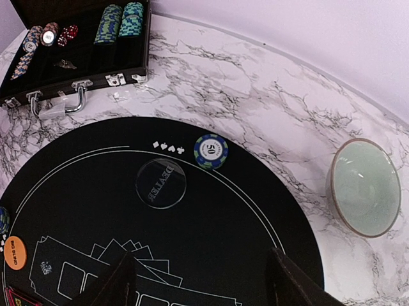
Along the viewing direction, how far away is the pale green bowl near (363, 188)?
A. 235 millimeters
B. 158 millimeters
A
What distance is the spot at pixel (119, 173) from the camera at?
A. 139 millimeters
B. 263 millimeters
B
how far apart the spot at pixel (257, 24) and the pale green bowl near (363, 188)
A. 164 millimeters
B. 231 millimeters
C. 116 millimeters
D. 327 millimeters
D
